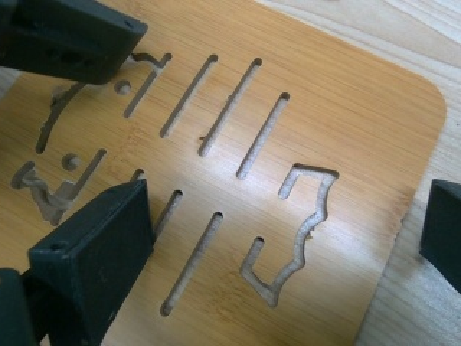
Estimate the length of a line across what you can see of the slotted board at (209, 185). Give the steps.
True size ≈ 14.3 cm
Opposite edges: (4, 98), (385, 260)
Apparent size = sqrt((385 - 4)^2 + (260 - 98)^2) = 414 px
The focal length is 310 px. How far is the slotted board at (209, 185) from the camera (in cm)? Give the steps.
Distance = focal length * true size / apparent size = 310 * 14.3 / 414 = 10.7 cm
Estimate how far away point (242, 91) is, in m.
0.11
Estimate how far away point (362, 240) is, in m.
0.10
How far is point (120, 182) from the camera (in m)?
0.09
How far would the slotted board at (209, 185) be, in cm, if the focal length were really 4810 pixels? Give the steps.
Distance = focal length * true size / apparent size = 4810 * 14.3 / 414 = 166.1 cm
